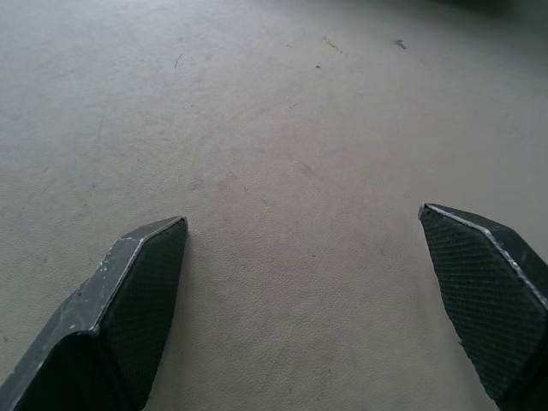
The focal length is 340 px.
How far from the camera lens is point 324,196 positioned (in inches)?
4.66

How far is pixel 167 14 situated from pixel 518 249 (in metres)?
0.192

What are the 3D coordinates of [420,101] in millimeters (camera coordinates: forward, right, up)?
(159, 69, 50)

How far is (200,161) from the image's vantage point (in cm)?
12.1

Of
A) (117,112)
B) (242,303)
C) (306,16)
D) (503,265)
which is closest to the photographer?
(503,265)

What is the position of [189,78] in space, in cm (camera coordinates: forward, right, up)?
(14.9, -3.7, 5.7)

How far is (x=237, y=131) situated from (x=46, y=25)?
11.8cm

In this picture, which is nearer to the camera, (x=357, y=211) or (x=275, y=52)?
(x=357, y=211)

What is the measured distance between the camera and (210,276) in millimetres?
97

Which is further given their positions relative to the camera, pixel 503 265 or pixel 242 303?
pixel 242 303

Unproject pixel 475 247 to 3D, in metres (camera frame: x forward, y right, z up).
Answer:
(0.075, 0.045, -0.009)

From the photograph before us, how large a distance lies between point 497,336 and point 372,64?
146 millimetres

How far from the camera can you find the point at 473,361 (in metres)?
0.075

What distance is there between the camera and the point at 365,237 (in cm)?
11.1

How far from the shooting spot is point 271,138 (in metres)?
0.131

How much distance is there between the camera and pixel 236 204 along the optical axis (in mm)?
111

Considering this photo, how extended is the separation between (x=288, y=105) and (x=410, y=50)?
91mm

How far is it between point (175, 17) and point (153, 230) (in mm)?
144

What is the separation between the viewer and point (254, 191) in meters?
0.114

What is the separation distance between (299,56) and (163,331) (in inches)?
5.71

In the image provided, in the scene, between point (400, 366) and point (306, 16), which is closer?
point (400, 366)

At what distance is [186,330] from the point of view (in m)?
0.090

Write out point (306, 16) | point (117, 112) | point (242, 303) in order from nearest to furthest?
point (242, 303) < point (117, 112) < point (306, 16)
